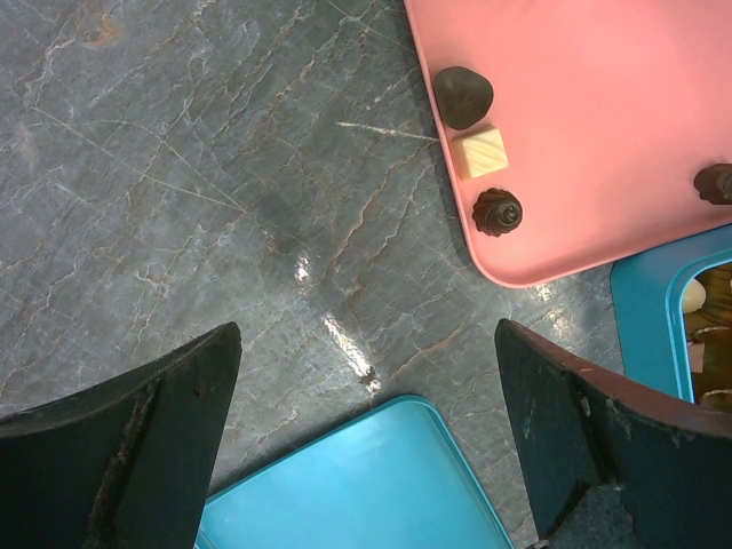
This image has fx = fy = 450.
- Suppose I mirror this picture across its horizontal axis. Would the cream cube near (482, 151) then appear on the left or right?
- Right
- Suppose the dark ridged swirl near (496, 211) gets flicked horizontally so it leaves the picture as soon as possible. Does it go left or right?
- Right
